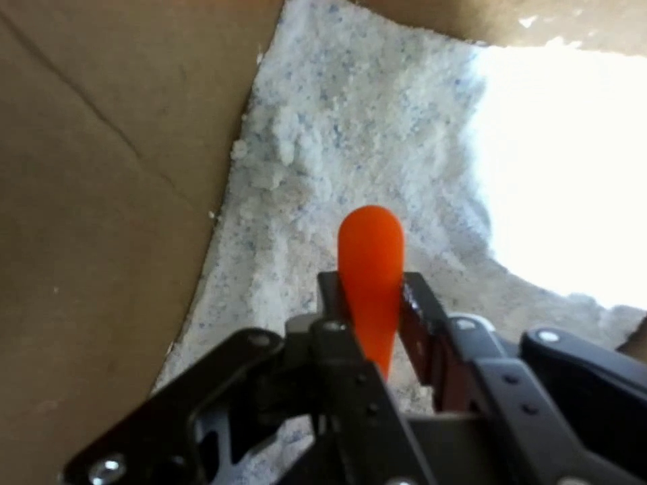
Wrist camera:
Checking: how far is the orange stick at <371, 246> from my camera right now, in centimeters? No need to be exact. 16 cm
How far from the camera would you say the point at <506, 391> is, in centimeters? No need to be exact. 10 cm
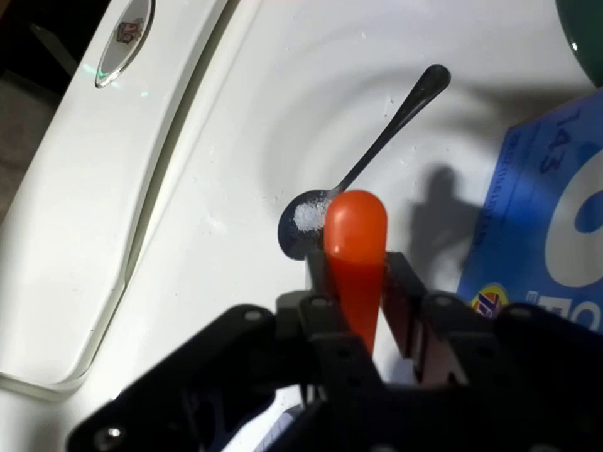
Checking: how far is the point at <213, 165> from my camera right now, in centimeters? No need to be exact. 31 cm
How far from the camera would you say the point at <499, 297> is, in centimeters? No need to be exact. 28 cm
